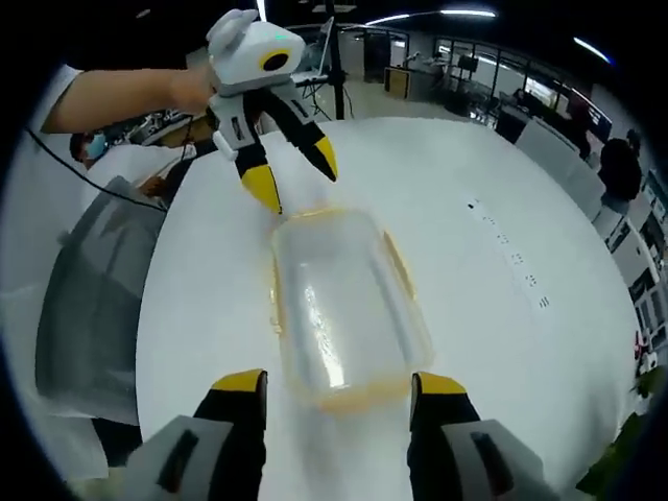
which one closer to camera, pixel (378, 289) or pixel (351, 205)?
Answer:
pixel (378, 289)
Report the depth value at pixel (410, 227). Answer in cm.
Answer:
around 30.6 cm
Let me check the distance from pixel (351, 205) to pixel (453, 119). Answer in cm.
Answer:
around 413.2 cm
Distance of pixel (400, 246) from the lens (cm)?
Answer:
around 28.6 cm
